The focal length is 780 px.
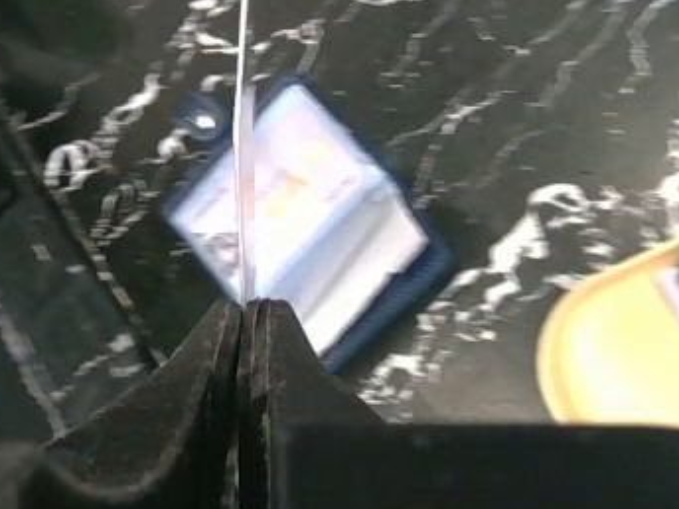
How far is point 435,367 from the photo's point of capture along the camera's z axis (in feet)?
1.173

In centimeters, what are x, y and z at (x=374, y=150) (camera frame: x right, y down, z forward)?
(1.6, -5.0, 37.2)

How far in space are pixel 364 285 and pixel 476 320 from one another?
0.064 metres

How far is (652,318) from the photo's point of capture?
32.1 centimetres

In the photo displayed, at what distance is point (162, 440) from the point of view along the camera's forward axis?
7.8 cm

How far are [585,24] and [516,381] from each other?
0.518 feet

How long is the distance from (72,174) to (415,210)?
0.207 metres

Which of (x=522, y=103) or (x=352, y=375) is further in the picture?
(x=352, y=375)

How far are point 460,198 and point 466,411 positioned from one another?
0.312 feet

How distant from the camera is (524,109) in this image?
1.142 ft

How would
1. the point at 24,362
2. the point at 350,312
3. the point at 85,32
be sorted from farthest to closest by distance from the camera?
the point at 24,362, the point at 350,312, the point at 85,32

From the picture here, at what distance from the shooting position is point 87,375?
43.0cm

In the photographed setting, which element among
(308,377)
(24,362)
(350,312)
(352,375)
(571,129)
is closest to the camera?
(308,377)

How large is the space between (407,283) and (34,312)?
247 millimetres

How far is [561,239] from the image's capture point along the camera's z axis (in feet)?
1.115

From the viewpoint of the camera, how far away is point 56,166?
44.3cm

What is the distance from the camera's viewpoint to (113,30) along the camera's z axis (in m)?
0.211

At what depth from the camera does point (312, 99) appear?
0.380 m

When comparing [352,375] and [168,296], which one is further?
[168,296]

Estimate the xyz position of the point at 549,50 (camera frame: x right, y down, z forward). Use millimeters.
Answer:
(92, -90, 345)

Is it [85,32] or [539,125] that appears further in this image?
[539,125]

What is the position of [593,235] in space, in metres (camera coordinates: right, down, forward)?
(0.107, -0.008, 0.335)

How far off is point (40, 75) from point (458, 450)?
47.1 centimetres
